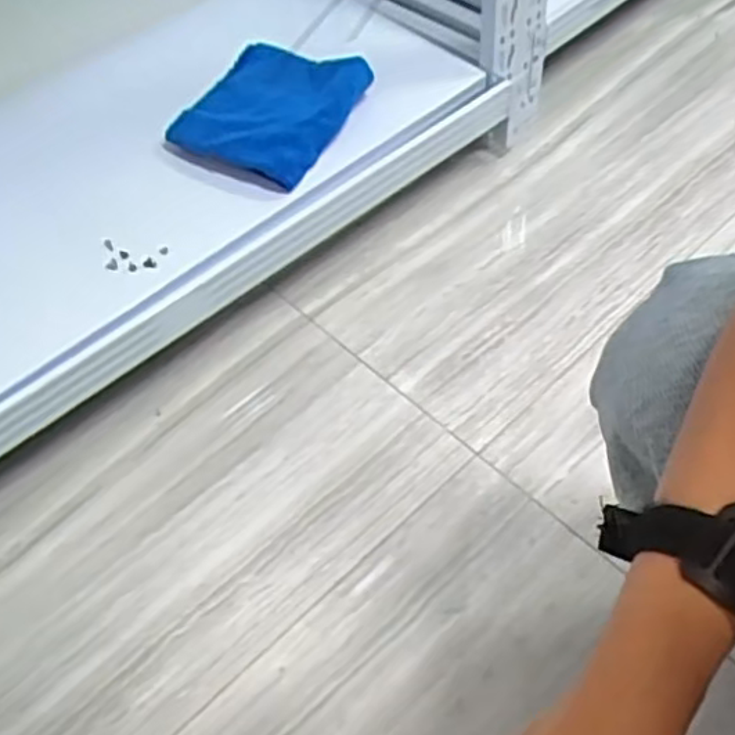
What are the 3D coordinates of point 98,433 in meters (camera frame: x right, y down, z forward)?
(-0.284, 0.070, 0.839)

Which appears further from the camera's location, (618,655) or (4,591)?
(4,591)

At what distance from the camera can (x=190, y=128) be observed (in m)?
0.881

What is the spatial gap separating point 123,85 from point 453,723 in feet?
3.472

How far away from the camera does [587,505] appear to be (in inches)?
29.18

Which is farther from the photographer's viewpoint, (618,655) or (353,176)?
(353,176)

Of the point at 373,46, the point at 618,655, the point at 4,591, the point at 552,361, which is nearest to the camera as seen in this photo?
the point at 618,655

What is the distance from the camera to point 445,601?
0.705m

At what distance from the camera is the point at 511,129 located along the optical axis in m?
1.038

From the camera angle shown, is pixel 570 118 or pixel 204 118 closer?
pixel 204 118

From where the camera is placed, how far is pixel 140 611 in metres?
0.720

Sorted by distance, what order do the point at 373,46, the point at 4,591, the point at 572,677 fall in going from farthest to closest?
the point at 373,46, the point at 4,591, the point at 572,677

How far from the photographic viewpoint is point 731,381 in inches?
12.54

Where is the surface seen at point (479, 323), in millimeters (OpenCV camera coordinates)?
(126, -50, 893)

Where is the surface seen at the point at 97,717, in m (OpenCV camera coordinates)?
(-0.228, 0.296, 0.671)

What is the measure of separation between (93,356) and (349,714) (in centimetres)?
38.9

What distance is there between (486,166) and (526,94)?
0.111m

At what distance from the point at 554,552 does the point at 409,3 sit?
79.4 cm

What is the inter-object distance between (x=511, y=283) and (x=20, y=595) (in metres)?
0.610

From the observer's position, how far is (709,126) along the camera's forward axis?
106.3 centimetres

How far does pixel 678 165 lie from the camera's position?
101.2cm

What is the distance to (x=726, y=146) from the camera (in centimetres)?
102.6

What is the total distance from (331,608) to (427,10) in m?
0.814
